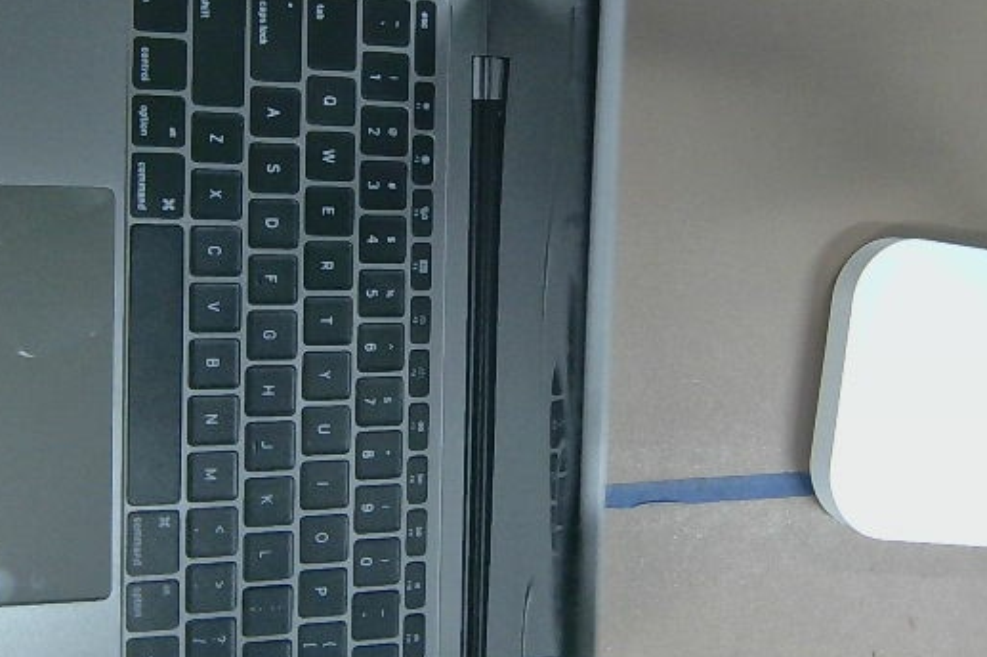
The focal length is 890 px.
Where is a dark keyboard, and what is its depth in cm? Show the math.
Pixel: (287, 169)
Edges: (128, 335), (433, 340)
Apparent size = √((433 - 128)² + (340 - 335)²) = 305 px
True size ≈ 10.4 cm
Depth = focal length × true size / apparent size = 890 × 10.4 / 305 = 30.3 cm
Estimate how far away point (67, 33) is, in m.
0.29
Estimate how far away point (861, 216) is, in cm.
36.6
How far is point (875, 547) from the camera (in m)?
0.37
